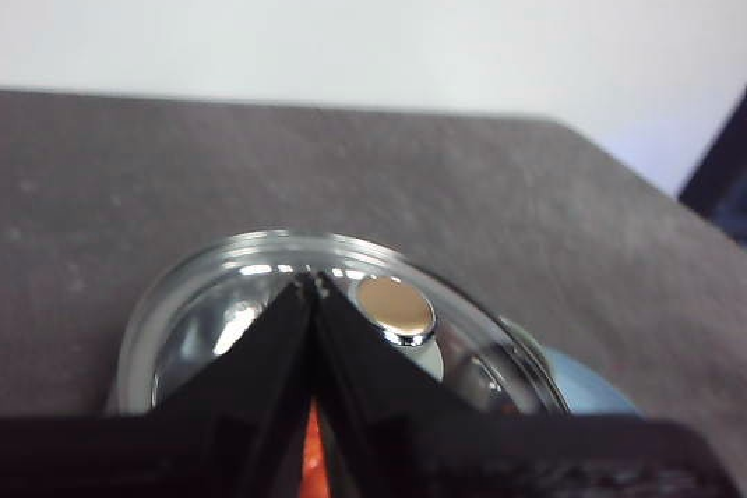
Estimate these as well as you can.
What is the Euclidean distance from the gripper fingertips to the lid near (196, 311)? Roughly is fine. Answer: approximately 241 mm
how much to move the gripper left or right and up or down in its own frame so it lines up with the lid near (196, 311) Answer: 65 mm to the left, 132 mm down
